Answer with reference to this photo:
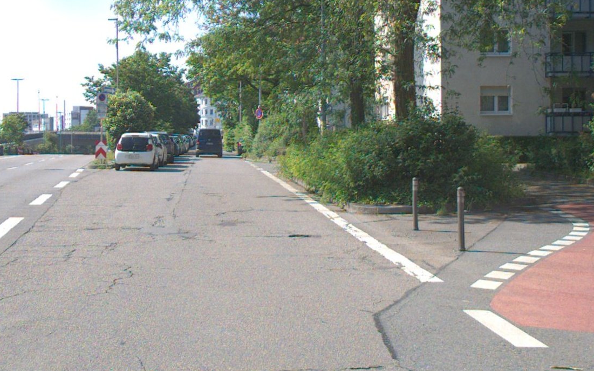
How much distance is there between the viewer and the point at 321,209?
17.3 metres

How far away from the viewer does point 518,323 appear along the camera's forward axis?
7237 mm

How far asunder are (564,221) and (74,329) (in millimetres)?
10963

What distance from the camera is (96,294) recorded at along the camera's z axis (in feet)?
26.3

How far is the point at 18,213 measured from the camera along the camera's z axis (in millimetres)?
15521

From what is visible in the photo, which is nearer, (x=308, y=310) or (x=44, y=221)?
(x=308, y=310)

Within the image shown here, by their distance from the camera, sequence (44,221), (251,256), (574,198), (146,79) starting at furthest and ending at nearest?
(146,79) → (574,198) → (44,221) → (251,256)

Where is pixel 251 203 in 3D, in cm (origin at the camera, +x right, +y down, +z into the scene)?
(-100, 36, 1891)

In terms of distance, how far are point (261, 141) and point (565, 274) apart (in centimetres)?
4241

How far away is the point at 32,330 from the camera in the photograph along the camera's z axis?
21.2ft

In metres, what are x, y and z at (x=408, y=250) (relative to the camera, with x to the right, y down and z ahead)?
(1.43, 0.80, 11.47)

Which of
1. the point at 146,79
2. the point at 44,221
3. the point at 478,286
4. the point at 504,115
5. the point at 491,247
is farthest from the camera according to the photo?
the point at 146,79

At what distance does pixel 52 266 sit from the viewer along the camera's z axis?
959 cm

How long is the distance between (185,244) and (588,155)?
17491mm

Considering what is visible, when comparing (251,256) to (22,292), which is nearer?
(22,292)

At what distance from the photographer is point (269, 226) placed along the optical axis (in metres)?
14.2

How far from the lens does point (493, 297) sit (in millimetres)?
8350

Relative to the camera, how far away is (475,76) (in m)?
43.1

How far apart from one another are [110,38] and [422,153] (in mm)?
8754

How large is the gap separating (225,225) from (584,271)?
597 centimetres

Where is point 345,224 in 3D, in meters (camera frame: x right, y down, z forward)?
(0.79, 0.61, 14.59)

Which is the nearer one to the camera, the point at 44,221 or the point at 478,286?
the point at 478,286

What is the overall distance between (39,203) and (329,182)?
6085 mm
